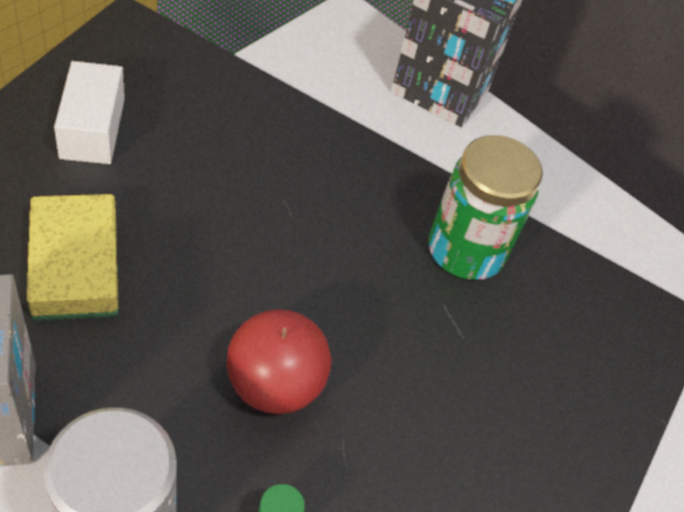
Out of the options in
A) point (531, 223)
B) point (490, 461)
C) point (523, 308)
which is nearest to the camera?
point (490, 461)

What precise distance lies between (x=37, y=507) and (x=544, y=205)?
49.1 cm

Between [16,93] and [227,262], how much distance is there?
257 mm

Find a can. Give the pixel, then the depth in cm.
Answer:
(113,484), 53.1 cm

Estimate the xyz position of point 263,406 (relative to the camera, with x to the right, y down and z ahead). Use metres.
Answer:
(-0.054, 0.104, 0.657)

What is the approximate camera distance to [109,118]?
77.9 cm

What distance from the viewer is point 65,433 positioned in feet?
1.786

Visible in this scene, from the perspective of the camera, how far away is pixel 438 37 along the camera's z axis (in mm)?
827

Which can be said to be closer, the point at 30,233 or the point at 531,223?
the point at 30,233

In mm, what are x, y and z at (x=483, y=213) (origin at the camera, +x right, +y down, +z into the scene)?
(106, -32, 712)

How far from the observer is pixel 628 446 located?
71.7 centimetres

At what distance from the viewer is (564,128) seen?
1111 mm

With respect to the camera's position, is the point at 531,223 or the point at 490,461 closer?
the point at 490,461

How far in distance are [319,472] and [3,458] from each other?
215 mm

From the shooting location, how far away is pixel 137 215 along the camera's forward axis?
0.776m

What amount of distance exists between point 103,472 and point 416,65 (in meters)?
0.486

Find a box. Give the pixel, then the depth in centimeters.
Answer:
[90, 113], 77.9 centimeters

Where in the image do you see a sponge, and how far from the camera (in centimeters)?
(72,257), 71.0 centimeters

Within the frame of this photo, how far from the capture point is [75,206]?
73.7 centimetres

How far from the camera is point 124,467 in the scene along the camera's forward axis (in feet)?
1.763
